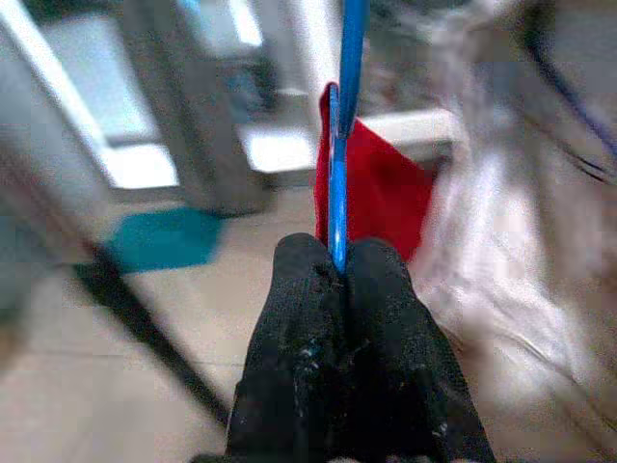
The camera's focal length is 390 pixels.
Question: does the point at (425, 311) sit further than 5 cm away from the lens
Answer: yes

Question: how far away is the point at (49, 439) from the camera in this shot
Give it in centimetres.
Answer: The point at (49, 439) sits about 91.7 cm away.

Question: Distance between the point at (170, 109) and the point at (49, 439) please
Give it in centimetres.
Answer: Roughly 85.9 cm in a straight line.

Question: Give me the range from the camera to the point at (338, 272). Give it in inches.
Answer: Roughly 3.2 in from the viewpoint.

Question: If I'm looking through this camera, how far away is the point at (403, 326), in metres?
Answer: The depth is 0.063 m.

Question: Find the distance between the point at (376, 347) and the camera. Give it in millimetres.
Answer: I'd estimate 63 mm.

